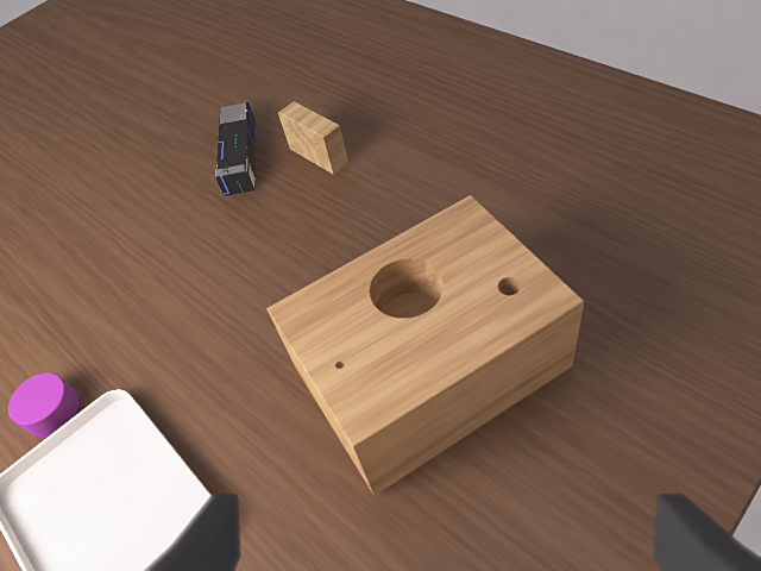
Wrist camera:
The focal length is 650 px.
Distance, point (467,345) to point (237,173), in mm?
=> 281
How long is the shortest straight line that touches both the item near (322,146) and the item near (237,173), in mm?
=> 32
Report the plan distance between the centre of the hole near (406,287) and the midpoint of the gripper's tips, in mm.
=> 192
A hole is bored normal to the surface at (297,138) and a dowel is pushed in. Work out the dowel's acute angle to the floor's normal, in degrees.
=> 90
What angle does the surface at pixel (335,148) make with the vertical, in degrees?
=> 0
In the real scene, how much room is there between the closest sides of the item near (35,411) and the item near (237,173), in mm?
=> 198
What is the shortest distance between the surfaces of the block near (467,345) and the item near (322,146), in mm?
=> 152
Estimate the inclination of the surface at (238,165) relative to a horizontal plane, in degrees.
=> 1
